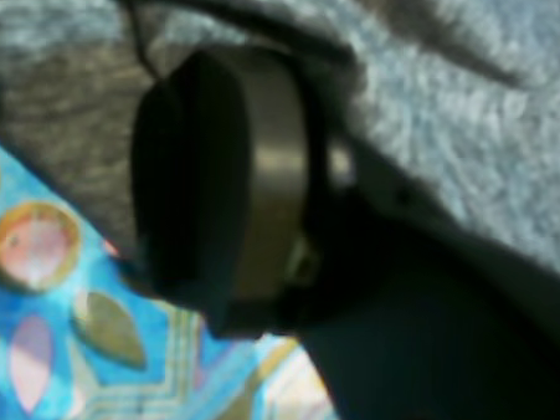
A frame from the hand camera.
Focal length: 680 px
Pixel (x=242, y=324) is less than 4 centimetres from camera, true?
No.
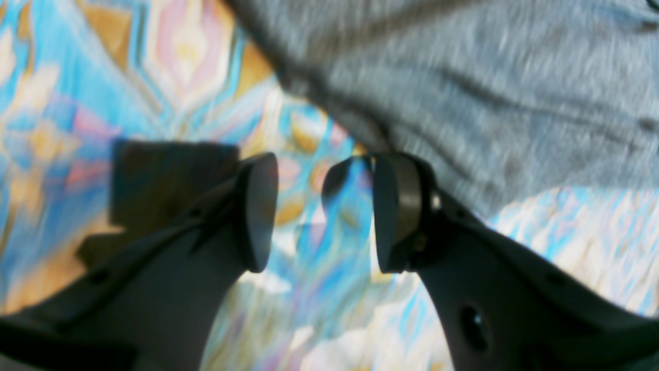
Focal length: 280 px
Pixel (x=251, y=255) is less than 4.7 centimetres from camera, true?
No.
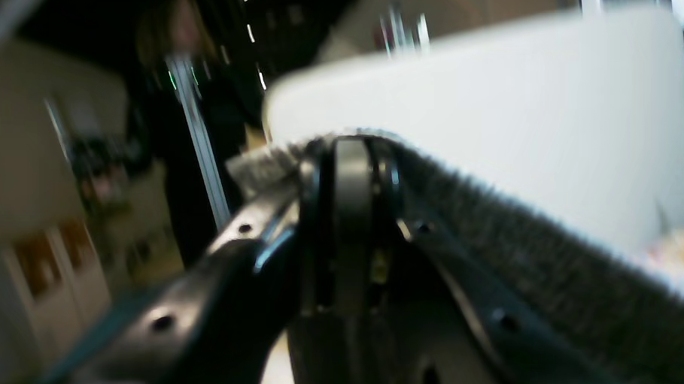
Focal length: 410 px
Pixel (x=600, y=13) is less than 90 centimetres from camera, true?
Yes.
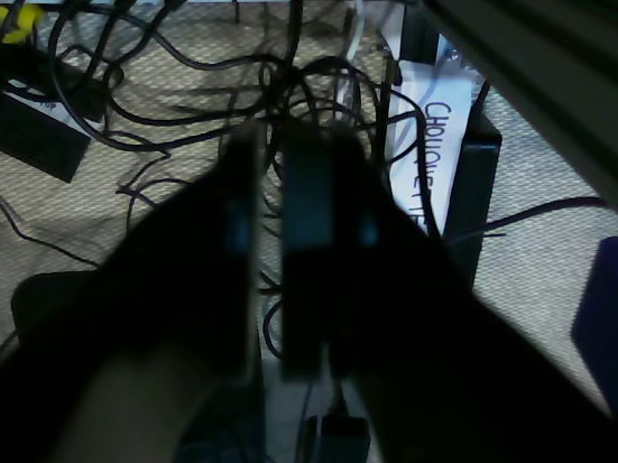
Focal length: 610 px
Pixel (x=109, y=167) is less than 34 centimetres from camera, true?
No.
